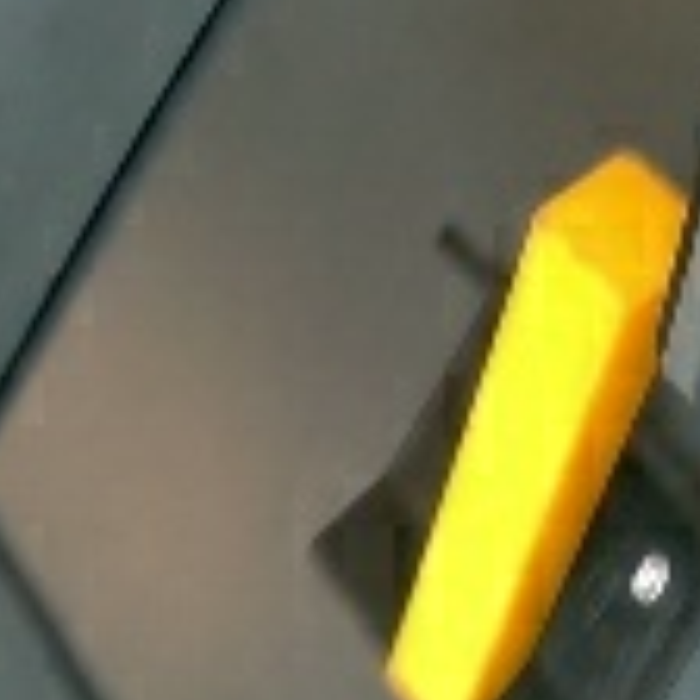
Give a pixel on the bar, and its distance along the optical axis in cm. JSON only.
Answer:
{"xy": [534, 446], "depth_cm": 26.3}

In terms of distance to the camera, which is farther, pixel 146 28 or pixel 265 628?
pixel 146 28

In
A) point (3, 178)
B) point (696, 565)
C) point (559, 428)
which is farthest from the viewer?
point (3, 178)

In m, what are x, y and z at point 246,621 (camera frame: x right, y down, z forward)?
(-0.042, 0.085, 0.417)

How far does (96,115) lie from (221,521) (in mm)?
150

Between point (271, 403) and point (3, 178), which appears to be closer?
point (271, 403)

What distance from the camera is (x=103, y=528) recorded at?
17.80 inches

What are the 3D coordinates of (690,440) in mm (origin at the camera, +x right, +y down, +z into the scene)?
(124, 25, 348)

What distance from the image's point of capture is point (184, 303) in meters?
0.444

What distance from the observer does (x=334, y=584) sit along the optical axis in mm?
364

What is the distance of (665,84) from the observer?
0.362m

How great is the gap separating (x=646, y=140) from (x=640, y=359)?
0.132 m

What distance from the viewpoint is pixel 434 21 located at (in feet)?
1.328

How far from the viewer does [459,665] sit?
1.021 feet

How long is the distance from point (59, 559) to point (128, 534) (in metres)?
0.038

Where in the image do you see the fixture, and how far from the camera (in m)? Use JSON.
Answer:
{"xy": [584, 671], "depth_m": 0.351}

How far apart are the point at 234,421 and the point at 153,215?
0.085 m

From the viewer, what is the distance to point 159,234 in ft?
1.486

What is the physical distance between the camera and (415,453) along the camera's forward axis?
385mm
